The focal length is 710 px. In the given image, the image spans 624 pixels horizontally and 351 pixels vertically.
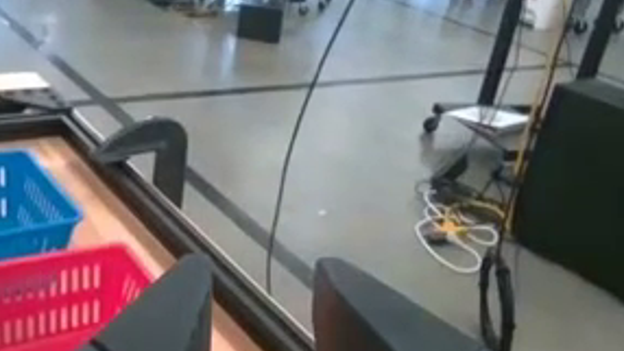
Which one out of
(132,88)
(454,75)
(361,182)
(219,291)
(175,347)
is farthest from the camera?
(454,75)

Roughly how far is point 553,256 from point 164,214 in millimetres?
2151

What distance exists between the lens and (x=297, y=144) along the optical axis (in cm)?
301.0

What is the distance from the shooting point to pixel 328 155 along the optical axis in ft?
9.756

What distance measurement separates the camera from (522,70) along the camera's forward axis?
12.186 ft

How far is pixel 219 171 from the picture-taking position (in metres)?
2.603

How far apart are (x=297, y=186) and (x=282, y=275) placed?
653 mm

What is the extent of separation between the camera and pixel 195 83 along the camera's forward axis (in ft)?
11.151

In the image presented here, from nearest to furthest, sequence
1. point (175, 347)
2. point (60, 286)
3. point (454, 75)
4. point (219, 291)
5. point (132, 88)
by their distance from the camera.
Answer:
point (175, 347)
point (60, 286)
point (219, 291)
point (132, 88)
point (454, 75)

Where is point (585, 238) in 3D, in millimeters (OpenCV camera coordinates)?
(859, 201, 2410)

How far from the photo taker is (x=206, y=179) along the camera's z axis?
2.505 m

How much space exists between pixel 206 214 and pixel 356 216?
0.551 m

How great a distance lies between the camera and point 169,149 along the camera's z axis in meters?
0.657

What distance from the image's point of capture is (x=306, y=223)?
2.416 metres

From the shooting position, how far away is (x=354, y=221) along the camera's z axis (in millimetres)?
2502

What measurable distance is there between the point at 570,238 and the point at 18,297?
7.496 feet

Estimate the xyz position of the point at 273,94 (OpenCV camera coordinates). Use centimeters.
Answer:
(-19.8, -39.6, 348.3)

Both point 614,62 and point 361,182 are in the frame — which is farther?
point 614,62

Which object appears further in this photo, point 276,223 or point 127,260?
point 276,223

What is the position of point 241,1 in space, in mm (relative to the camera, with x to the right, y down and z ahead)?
(-466, -1121, 4520)

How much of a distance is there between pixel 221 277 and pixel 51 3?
429.5 centimetres

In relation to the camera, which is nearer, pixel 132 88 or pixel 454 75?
pixel 132 88

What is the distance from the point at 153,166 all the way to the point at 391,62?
12.763ft
